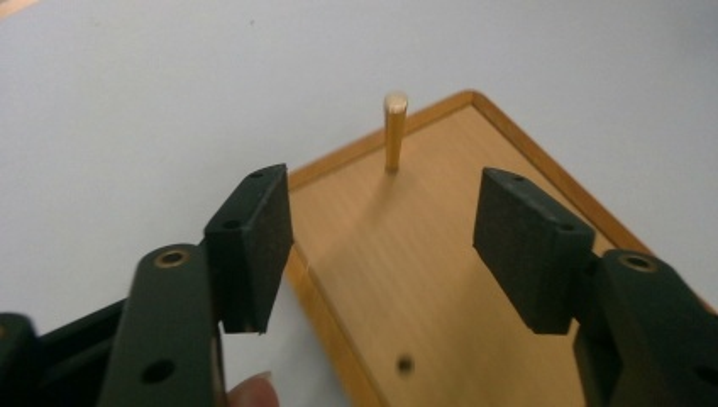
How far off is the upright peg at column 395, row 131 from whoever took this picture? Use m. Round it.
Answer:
0.15 m
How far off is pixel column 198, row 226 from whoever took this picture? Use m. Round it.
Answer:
0.17 m
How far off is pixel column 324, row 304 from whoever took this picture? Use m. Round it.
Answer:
0.15 m
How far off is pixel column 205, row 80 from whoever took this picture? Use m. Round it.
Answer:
0.21 m
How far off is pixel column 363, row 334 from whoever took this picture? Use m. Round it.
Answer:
0.14 m
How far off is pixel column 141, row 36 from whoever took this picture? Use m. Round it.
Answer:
0.23 m
